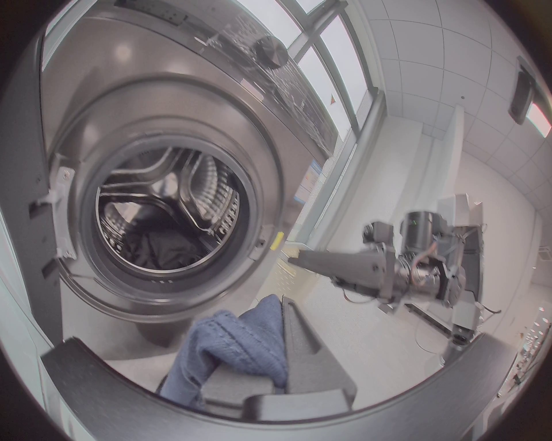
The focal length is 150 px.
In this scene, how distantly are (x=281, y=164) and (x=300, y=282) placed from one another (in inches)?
21.93

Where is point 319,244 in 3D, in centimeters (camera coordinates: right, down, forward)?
(64.8, 36.5, 211.9)

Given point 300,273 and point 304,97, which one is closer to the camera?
point 304,97

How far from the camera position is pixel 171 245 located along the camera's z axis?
0.336 m

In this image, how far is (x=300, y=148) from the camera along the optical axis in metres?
0.305

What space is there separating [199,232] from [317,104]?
566 millimetres

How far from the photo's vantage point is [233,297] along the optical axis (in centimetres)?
39.3

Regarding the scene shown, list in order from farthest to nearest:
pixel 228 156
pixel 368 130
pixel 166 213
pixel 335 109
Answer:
1. pixel 368 130
2. pixel 335 109
3. pixel 166 213
4. pixel 228 156

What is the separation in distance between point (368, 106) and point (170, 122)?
2.706m

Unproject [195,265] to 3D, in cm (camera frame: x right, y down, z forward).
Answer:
(-20.3, 11.7, 34.5)

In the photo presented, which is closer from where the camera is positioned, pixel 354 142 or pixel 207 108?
pixel 207 108

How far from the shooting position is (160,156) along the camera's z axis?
34.6cm

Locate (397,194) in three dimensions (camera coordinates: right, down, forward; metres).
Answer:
(1.889, -0.389, 1.886)

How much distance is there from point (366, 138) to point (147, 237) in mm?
2528

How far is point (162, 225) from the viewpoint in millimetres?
384

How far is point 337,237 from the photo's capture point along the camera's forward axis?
7.756ft

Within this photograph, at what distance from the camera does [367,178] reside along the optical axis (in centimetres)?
214.6

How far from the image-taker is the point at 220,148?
0.668 ft

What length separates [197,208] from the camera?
1.676 feet

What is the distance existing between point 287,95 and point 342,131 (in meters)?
2.021

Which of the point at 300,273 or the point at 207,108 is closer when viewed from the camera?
the point at 207,108

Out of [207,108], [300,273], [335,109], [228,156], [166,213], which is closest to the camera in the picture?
[207,108]

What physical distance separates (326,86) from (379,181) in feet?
5.335
